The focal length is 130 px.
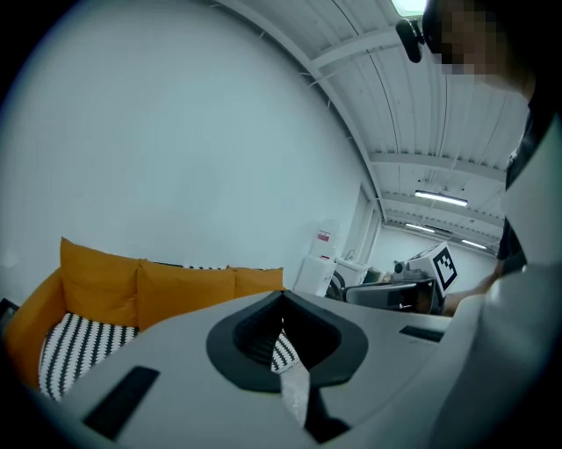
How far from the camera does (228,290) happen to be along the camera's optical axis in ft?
2.32

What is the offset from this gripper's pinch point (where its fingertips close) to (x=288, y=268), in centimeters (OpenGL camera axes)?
(9.4, -43.4, -132.4)

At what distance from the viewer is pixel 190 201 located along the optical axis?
71.2 cm

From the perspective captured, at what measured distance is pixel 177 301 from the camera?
0.50 metres

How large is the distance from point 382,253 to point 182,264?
21.590ft

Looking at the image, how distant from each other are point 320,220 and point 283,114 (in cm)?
125.2

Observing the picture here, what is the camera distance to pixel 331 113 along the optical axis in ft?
4.60

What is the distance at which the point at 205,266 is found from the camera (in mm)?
841

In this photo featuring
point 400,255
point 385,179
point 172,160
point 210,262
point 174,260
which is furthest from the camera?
point 400,255

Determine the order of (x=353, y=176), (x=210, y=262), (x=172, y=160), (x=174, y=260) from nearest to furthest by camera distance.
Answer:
(x=172, y=160), (x=174, y=260), (x=210, y=262), (x=353, y=176)

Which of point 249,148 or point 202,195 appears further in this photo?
point 249,148

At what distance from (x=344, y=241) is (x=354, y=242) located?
1187 mm

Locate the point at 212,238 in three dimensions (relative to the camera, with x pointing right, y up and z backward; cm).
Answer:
(-45.2, -8.8, -84.8)

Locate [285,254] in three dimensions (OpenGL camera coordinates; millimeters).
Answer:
(68, -308, -1357)

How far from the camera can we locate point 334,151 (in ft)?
5.14

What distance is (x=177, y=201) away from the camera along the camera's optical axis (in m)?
0.66

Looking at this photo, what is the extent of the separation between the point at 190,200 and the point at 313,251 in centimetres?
134.3

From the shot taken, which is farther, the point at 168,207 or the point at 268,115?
the point at 268,115

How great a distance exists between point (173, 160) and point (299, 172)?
104.8cm

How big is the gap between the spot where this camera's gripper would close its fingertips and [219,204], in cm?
85.2

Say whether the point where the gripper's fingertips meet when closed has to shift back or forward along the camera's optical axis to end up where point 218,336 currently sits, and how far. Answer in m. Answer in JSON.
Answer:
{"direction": "back", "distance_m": 0.066}

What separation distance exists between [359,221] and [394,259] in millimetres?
3271

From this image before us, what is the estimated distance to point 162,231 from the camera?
62.8cm

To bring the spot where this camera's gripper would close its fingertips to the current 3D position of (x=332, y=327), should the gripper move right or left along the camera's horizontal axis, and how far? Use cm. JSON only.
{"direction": "right", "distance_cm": 1.7}

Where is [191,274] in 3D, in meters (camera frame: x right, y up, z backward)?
(-0.442, -0.248, -0.579)

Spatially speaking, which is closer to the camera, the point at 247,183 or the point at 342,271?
the point at 247,183

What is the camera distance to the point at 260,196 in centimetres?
102.5
